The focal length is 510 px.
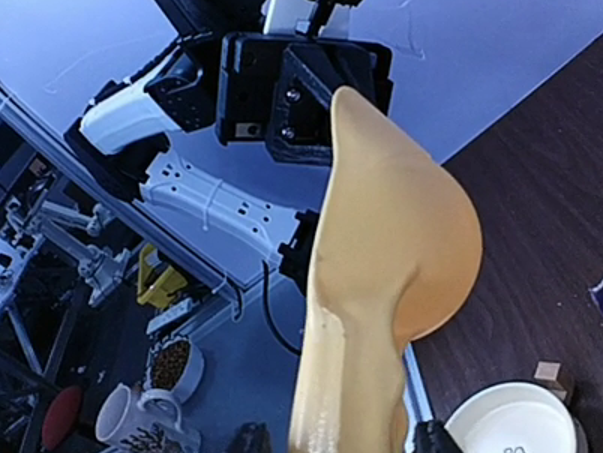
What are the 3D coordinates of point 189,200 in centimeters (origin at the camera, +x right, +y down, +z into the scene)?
(-13.2, -3.0, 59.2)

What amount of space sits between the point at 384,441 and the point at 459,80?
2.360ft

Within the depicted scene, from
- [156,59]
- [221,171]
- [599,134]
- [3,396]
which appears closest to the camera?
[156,59]

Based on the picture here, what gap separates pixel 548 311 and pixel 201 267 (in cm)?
58.7

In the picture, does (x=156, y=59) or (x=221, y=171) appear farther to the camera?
(x=221, y=171)

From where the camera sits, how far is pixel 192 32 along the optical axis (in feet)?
1.12

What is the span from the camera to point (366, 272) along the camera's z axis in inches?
4.86

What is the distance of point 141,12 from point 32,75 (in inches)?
8.08

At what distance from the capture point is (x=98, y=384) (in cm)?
285.4

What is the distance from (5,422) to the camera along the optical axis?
288.6cm

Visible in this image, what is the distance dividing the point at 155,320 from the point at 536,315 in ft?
2.77

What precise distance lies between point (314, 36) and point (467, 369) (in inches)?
14.89

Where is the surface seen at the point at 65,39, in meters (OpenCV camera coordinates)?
(-0.345, -0.260, 0.646)

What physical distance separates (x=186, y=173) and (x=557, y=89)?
1.696 feet

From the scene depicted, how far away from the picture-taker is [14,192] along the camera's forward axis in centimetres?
376.0

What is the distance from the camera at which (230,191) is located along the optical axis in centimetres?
60.0

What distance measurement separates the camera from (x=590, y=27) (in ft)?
2.21

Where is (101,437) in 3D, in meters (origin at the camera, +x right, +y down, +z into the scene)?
(-0.286, 0.305, 0.652)

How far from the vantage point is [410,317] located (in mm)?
127

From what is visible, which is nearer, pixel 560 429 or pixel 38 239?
pixel 560 429

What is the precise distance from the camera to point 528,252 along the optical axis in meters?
0.52

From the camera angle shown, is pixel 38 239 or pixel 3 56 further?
pixel 38 239

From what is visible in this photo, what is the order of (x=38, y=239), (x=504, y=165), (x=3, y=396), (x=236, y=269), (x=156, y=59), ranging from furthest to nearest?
1. (x=38, y=239)
2. (x=3, y=396)
3. (x=236, y=269)
4. (x=504, y=165)
5. (x=156, y=59)
